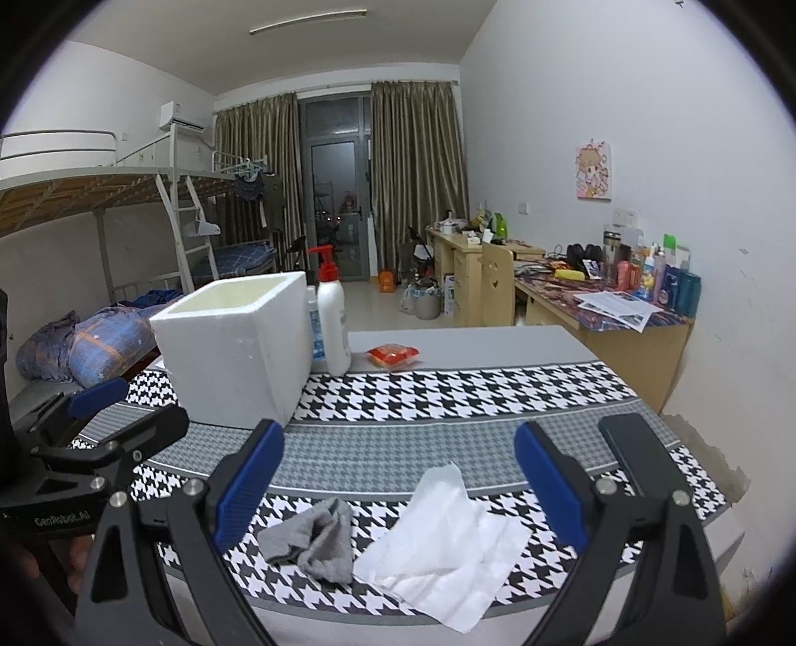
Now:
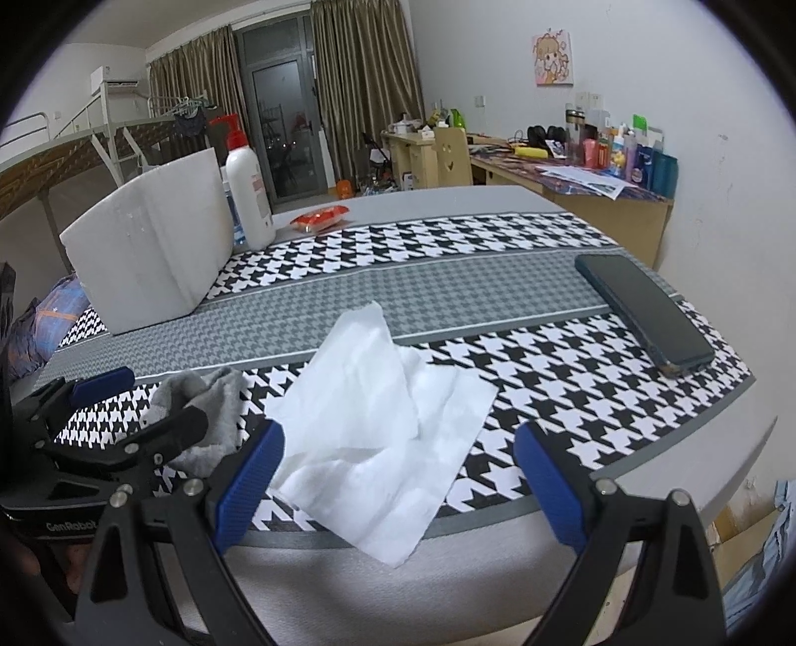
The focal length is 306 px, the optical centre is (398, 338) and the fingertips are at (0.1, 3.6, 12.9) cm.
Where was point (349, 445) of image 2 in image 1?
[439, 566]
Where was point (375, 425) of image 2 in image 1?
[455, 553]
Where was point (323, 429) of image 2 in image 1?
[423, 556]
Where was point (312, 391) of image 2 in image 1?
[415, 531]
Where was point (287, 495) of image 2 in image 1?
[398, 594]
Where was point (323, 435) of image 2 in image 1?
[423, 559]
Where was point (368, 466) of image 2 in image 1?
[450, 577]
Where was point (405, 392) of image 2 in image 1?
[475, 533]
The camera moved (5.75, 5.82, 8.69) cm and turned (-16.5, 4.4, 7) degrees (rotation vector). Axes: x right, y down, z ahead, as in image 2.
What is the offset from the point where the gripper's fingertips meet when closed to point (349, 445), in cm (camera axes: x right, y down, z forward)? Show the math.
Match in image 1: (439, 566)
Lens distortion: too large to triangulate
Estimated depth ~ 13.8 cm
Right of the camera ~ -2.3 cm
Down from the camera ~ 5.1 cm
From the fingertips = (right, down, depth) - fingertips = (-2.3, 5.1, 13.8) - (0.1, 3.6, 12.9) = (-2.4, 1.5, 0.9) cm
Between the fingers? maybe
